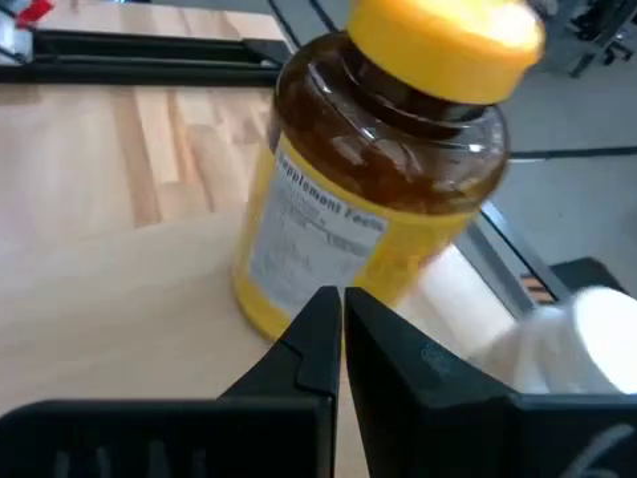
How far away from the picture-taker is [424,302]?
0.221 m

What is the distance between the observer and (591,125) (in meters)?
2.826

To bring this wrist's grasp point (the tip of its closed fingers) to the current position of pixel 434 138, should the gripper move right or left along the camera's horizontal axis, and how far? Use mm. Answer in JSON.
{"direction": "right", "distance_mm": 21}

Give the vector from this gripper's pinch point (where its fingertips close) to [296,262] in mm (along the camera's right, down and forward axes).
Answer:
(-16, -11, 28)

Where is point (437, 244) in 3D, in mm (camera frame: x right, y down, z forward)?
(35, 2, 128)

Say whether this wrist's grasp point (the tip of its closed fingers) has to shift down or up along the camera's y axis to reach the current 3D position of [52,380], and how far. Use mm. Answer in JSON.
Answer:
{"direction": "down", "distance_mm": 31}

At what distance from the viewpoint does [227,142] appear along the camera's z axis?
0.473 meters

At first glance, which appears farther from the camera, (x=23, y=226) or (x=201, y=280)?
(x=23, y=226)

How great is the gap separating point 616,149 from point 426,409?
328.3cm

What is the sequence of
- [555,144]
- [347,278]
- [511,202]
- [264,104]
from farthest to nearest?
[555,144], [511,202], [264,104], [347,278]

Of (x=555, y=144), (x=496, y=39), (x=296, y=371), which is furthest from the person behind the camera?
(x=555, y=144)

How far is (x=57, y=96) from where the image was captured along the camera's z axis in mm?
442

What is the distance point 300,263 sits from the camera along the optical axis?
137mm

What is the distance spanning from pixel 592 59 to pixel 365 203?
4.271 meters

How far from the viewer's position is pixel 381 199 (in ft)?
0.365

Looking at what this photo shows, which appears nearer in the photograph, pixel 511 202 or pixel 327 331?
pixel 327 331

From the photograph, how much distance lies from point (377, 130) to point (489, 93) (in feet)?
0.090

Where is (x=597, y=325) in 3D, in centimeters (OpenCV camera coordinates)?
(8.2, 2.6, 12.7)

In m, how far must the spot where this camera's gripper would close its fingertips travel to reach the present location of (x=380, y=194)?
0.031

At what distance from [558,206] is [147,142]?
7.008ft

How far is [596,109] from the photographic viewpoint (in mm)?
3004

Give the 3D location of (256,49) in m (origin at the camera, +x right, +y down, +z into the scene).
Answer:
(-0.081, -0.248, 0.564)

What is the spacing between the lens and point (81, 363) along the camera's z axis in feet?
0.515

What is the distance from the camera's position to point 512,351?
14.7 cm

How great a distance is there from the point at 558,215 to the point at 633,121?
1.660 meters

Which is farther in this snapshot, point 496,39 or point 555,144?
point 555,144

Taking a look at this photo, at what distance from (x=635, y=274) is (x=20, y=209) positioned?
90.44 inches
